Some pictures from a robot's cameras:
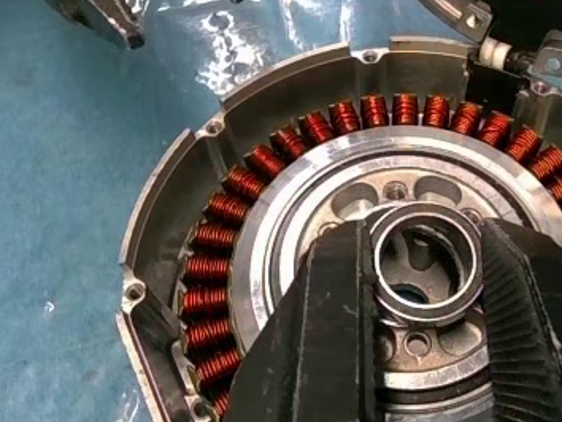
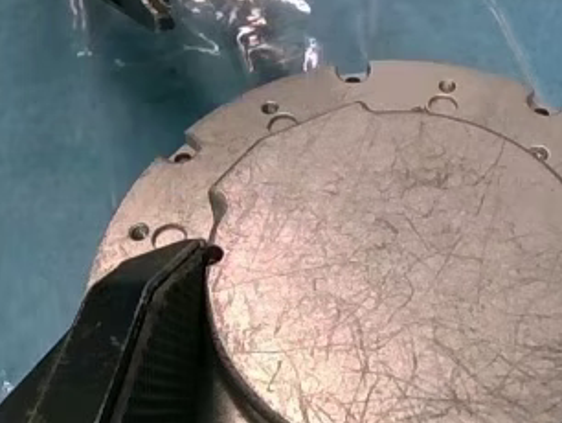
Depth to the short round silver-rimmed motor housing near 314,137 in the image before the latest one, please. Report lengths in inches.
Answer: 5
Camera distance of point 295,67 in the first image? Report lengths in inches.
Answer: 5
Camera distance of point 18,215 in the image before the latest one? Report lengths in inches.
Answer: 6
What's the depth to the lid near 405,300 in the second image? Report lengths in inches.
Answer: 4
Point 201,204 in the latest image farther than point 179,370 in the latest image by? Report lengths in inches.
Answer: 1
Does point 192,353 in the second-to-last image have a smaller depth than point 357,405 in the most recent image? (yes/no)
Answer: no
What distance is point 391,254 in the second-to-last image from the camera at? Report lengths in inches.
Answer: 4
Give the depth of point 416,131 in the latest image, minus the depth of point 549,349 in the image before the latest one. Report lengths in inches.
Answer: 2
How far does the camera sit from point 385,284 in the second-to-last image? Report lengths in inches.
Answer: 4
